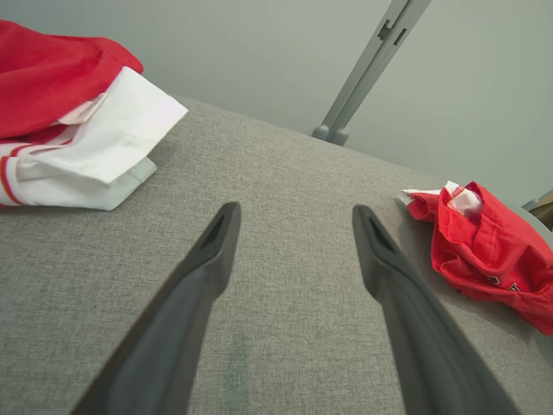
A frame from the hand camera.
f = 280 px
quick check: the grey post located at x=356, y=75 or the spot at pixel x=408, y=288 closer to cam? The spot at pixel x=408, y=288.
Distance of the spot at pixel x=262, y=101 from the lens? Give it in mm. About 555 millimeters.
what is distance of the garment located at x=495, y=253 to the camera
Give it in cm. About 23.7 centimeters.
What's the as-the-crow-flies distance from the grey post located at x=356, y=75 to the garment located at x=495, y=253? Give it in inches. About 16.6 inches.
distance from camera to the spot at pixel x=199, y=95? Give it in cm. About 53.0 centimeters.
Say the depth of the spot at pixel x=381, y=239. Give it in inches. About 3.6 inches.
